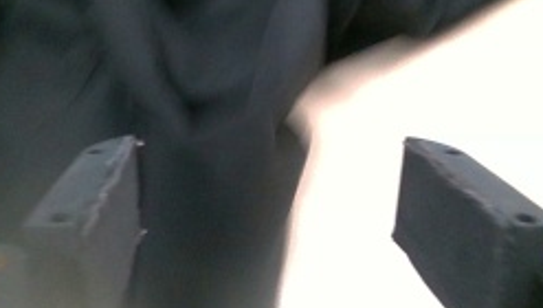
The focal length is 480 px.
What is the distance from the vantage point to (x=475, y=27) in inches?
9.72

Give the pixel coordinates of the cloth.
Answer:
[179,42]

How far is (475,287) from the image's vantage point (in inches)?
3.24

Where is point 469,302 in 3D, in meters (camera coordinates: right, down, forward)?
(0.033, 0.025, 0.084)

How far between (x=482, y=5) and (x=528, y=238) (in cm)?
21.5

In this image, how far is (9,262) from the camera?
0.208ft

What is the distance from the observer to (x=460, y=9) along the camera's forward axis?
0.824ft

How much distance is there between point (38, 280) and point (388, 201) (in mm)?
152

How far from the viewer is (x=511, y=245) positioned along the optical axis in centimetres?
7.5

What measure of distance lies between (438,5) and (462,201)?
7.60 inches

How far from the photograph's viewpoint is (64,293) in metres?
0.064

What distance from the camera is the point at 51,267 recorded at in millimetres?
64

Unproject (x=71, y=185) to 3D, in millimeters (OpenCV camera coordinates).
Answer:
(-33, 5, 76)

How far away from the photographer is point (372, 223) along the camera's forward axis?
0.621ft

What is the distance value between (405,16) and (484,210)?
19.0 centimetres
